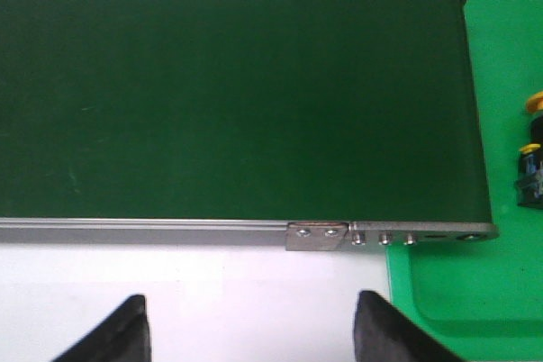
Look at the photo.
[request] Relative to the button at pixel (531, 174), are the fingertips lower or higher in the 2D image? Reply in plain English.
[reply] The fingertips are lower in the 2D image.
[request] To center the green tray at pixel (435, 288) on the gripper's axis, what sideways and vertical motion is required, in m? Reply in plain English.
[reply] To center the green tray at pixel (435, 288) on the tool axis, the gripper moves 0.12 m to the right and 0.09 m down.
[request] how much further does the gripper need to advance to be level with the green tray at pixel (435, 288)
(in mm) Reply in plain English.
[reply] Depth-wise, along the approach, the green tray at pixel (435, 288) lies in front of the fingers by 163 mm.
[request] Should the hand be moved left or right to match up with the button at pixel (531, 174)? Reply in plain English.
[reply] Horizontally, the button at pixel (531, 174) is offset from the gripper to the right.
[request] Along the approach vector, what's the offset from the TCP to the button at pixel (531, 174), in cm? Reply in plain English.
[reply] In the pointing direction, the distance still to close between the jaws and the button at pixel (531, 174) is 19 cm.
